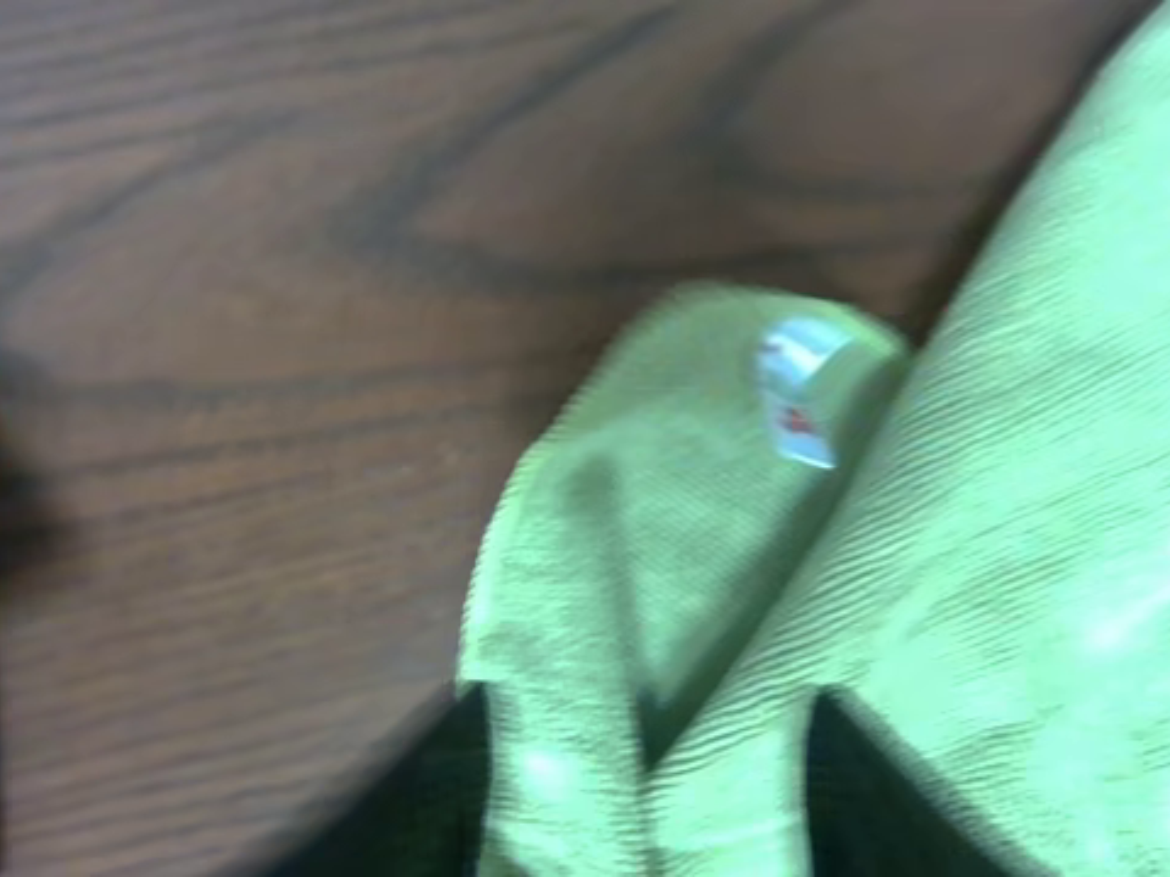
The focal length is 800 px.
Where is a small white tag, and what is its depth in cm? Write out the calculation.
Pixel: (800, 342)
Endpoints: (791, 456), (807, 320)
Apparent size = √((807 − 791)² + (456 − 320)²) = 137 px
Actual size ≈ 3.4 cm
Distance = focal length × actual size ÷ apparent size = 800 × 3.4 ÷ 137 = 19.9 cm
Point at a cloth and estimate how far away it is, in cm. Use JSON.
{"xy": [1078, 571], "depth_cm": 18.5}
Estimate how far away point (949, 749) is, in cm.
18.5
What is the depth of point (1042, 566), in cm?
18.5
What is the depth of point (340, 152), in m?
0.211
